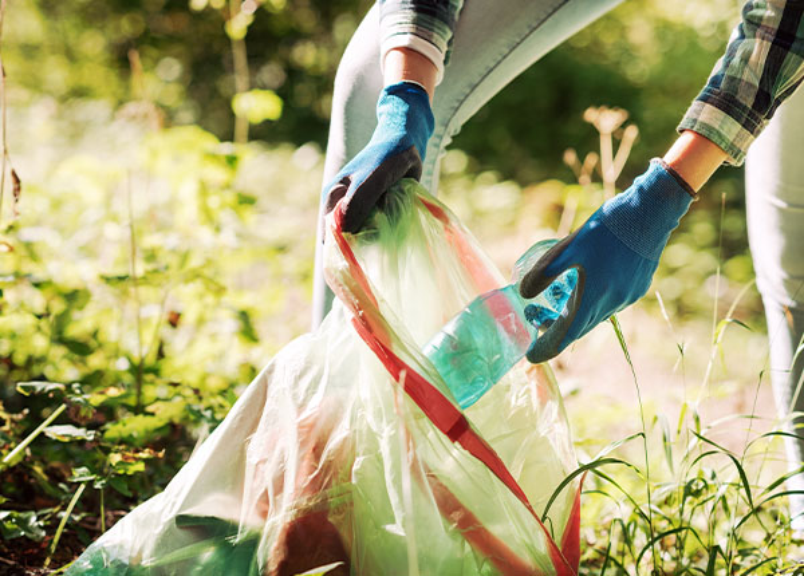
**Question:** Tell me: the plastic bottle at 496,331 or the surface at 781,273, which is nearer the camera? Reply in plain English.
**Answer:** Between the surface at 781,273 and the plastic bottle at 496,331, the nearer to the camera turns out to be the plastic bottle at 496,331.

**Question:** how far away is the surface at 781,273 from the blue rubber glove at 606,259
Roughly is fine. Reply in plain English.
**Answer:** A string stretched from the blue rubber glove at 606,259 to the surface at 781,273 would measure 36 cm.

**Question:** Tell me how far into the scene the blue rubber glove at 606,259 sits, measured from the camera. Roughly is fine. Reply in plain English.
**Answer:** From where the picture was taken, the blue rubber glove at 606,259 is about 108 cm away.

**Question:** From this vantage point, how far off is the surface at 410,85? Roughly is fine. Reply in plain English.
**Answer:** The surface at 410,85 sits 119 cm from the camera.

